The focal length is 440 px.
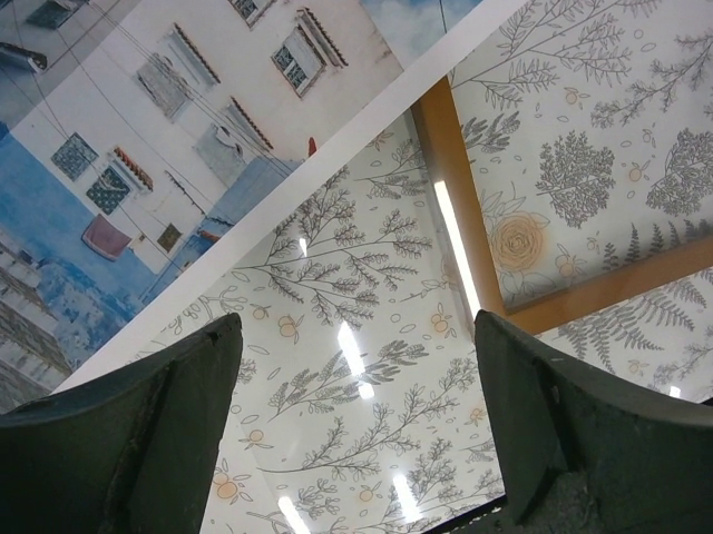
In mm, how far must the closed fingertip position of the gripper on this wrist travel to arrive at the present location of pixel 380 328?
137

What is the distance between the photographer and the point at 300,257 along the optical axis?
26.7 centimetres

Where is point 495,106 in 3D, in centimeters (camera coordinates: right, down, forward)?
(8.3, -10.2, 27.4)

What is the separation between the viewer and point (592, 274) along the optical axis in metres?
0.307

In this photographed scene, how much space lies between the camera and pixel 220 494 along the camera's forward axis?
0.929ft

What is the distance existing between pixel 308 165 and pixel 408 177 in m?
0.063

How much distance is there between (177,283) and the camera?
256 millimetres

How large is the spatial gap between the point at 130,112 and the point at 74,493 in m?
0.225

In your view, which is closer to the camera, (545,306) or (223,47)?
(223,47)

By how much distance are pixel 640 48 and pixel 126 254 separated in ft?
1.144

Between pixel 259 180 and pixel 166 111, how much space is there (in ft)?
0.203

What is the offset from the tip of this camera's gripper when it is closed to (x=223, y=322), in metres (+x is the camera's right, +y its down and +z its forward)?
(-0.042, -0.003, -0.013)

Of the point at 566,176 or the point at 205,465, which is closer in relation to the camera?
the point at 205,465

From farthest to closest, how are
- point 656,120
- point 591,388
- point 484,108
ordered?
point 656,120 > point 484,108 > point 591,388

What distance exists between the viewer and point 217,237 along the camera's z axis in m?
0.255

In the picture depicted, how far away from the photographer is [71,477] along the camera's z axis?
0.063 meters

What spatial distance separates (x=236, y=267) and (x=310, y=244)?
46 millimetres

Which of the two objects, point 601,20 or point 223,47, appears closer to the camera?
point 223,47

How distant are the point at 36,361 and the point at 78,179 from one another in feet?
0.352

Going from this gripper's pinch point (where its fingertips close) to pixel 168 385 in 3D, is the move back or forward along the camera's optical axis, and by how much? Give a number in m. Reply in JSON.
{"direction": "back", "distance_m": 0.056}

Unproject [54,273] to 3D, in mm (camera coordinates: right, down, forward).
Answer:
(-173, 3, 242)

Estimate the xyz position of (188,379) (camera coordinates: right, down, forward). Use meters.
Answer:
(-0.042, 0.027, 0.104)

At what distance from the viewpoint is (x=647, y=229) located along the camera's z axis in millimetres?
309

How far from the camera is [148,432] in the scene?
0.278ft

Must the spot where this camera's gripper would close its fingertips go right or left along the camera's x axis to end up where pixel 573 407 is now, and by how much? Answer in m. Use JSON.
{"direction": "right", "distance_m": 0.042}

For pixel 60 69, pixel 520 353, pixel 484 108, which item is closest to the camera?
pixel 520 353

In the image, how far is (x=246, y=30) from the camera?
0.240 meters
